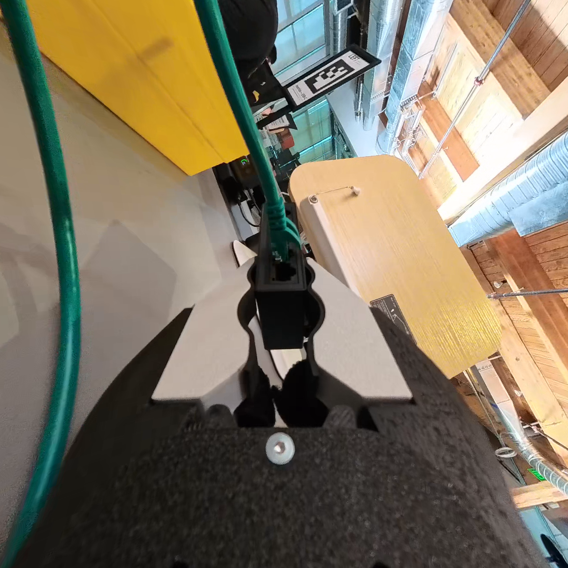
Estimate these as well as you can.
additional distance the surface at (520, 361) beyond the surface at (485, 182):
142.5cm
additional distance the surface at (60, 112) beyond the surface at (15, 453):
7.5cm
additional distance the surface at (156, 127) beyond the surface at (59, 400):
13.8cm
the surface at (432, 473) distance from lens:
4.6cm
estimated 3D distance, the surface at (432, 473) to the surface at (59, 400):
12.1cm
